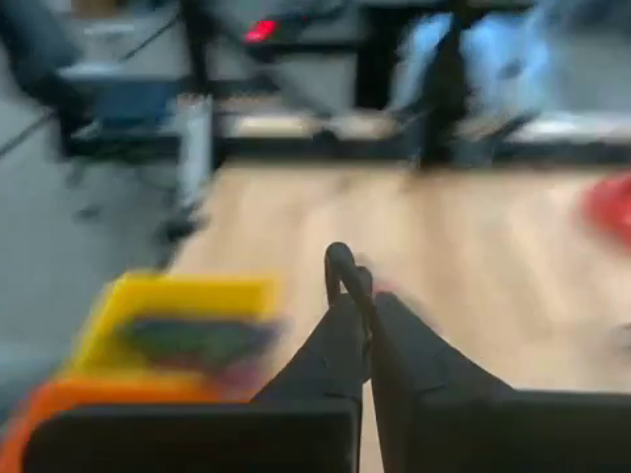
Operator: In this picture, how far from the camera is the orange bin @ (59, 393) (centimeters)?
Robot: 31.7 centimeters
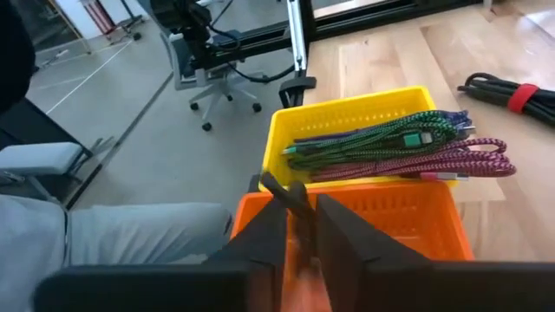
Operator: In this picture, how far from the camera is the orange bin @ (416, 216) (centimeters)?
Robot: 20.3 centimeters
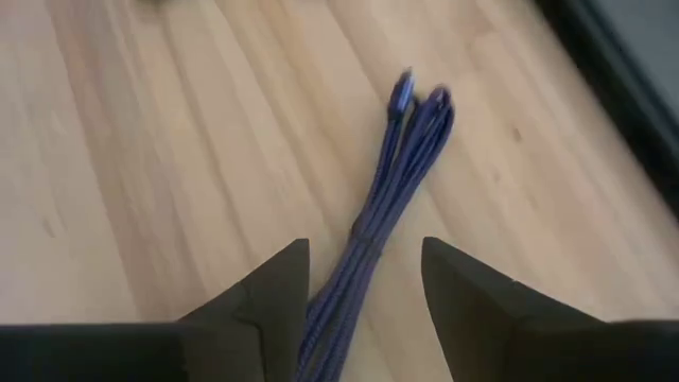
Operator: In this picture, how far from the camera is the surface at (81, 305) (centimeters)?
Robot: 14.1 centimeters
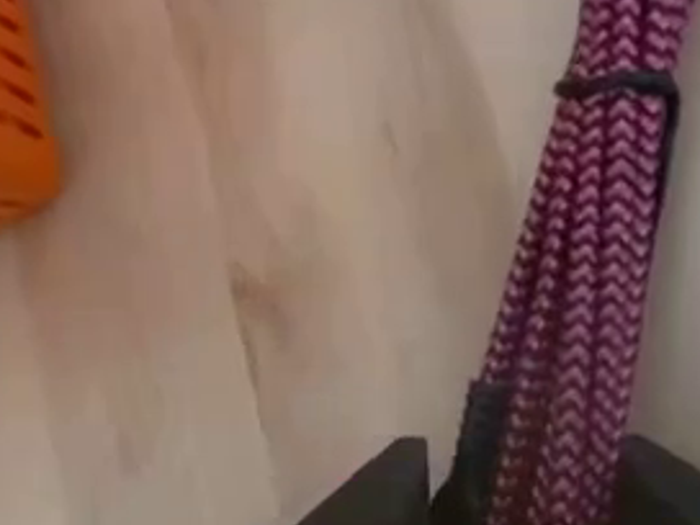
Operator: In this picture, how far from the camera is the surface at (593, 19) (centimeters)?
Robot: 9.8 centimeters
